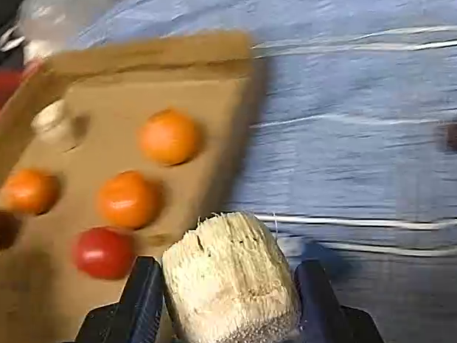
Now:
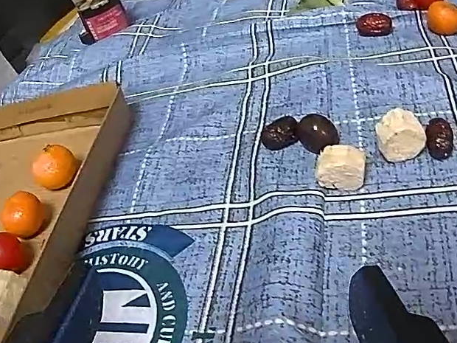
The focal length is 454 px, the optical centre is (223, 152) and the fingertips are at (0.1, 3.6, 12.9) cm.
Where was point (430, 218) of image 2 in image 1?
out of view
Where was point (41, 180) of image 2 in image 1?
[152, 151]
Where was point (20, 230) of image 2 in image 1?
[126, 221]
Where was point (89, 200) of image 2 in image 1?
[215, 186]
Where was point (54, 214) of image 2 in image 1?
[171, 202]
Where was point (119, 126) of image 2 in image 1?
[249, 89]
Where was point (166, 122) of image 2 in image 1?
[308, 90]
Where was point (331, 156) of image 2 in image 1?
out of view
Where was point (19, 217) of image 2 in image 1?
[125, 207]
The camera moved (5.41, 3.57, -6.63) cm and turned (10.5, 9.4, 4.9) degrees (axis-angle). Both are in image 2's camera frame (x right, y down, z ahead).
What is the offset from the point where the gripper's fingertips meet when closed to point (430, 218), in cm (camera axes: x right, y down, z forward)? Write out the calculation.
Match in image 1: out of view, so can't triangulate
Estimated depth ≈ 22.5 cm
Right of the camera ≈ 11.2 cm
Down from the camera ≈ 3.6 cm
From the fingertips = (right, down, depth) − fingertips = (11.2, 3.6, 22.5) − (0.1, 3.6, 12.9) = (11.1, 0.0, 9.6) cm
Would the fingertips close on that exact spot? no
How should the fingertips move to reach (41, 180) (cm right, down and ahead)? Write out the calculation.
Match in image 1: (152, 151)
Lens distortion: significant, but it mostly cancels in the depth
Without the rotation = (152, 151) rotated by (-10.5, -9.4, -4.9) degrees = (75, 247)
Disparity in y = 247 − 180 = 67 px
Pixels from centre = 247 − 152 = 95 px
Depth = (focal length × move down − pixels from centre × move ahead) / disparity = (454 × 3.57 − 95 × (-6.63)) / 67 = (1620.78 − (-629.85)) / 67 = 2250.63 / 67 = 33.6 cm
Right of the camera ≈ -14.3 cm
Down from the camera ≈ 2.2 cm
From the fingertips = (right, down, depth) − fingertips = (-14.3, 2.2, 33.6) − (0.1, 3.6, 12.9) = (-14.4, -1.4, 20.7) cm
Would the fingertips close on that exact spot? no
